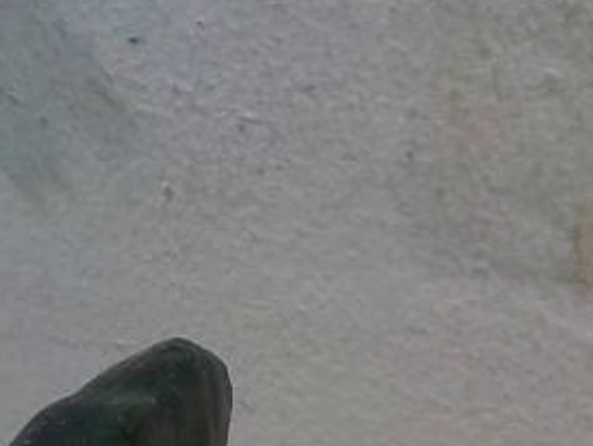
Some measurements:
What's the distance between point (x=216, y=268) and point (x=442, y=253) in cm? 4.6 cm.
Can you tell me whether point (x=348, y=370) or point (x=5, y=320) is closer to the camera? Point (x=348, y=370).
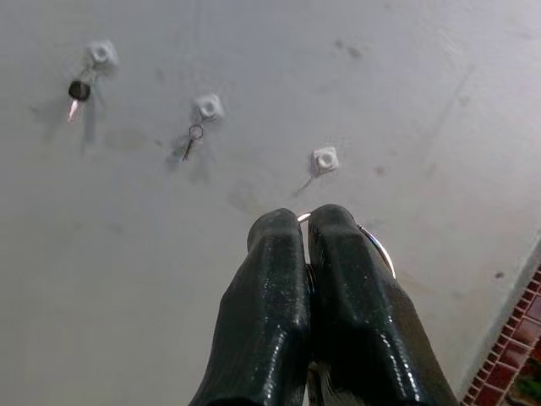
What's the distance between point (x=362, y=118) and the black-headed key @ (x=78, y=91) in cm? 52.0 cm.
